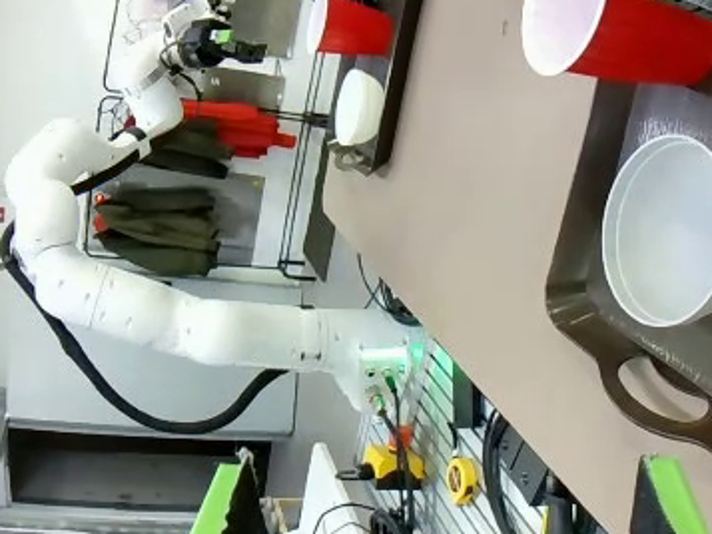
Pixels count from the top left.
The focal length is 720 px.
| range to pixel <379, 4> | 112.2 centimetres. |
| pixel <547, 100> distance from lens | 63.0 centimetres. |
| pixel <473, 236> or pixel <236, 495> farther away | Pixel <473, 236>. |
